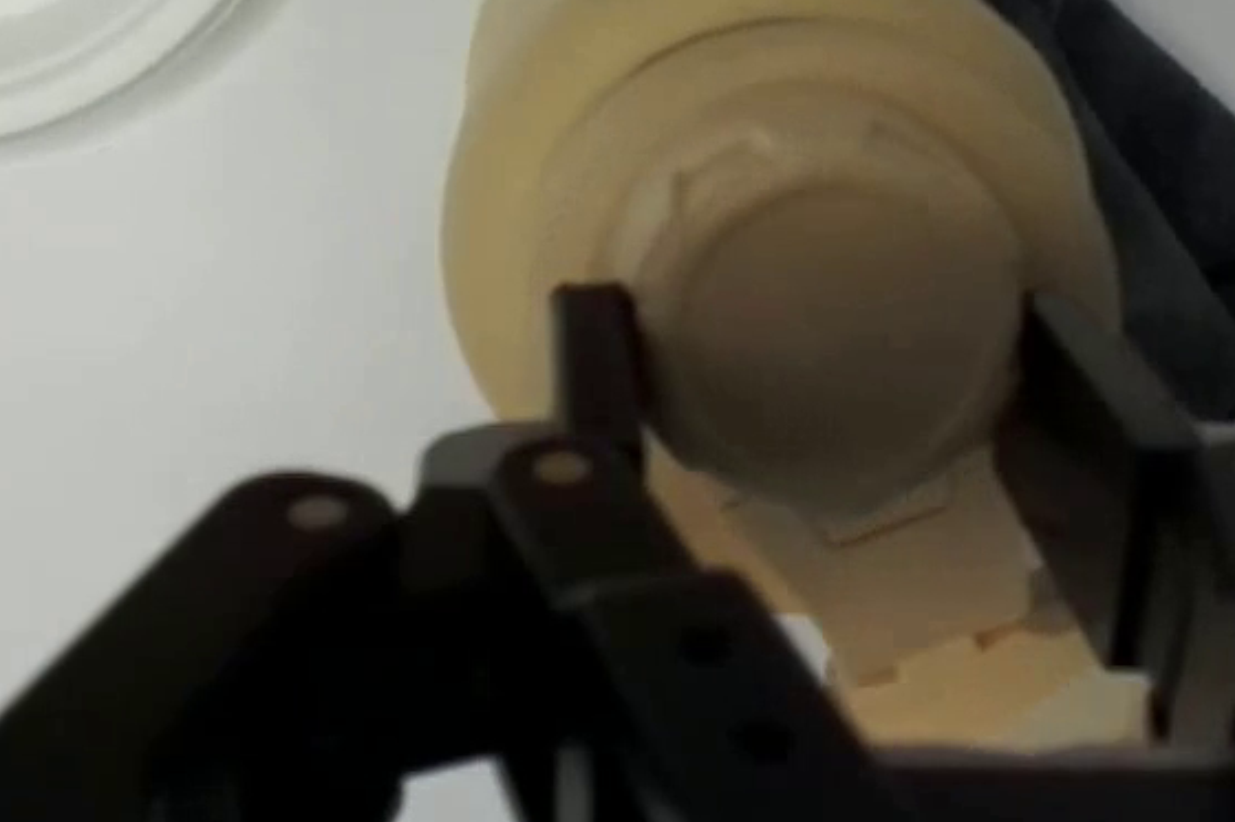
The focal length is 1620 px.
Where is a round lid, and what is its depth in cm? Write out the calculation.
Pixel: (814, 232)
Edges: (703, 119), (930, 473)
Size in the image = √((930 - 703)² + (473 - 119)²) = 421 px
Real size ≈ 4.1 cm
Distance = focal length × real size / size in the image = 1620 × 4.1 / 421 = 15.8 cm
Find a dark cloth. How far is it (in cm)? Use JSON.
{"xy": [1225, 243], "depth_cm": 39.8}
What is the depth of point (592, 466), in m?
0.126
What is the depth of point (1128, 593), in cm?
13.6
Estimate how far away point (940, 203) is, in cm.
15.1
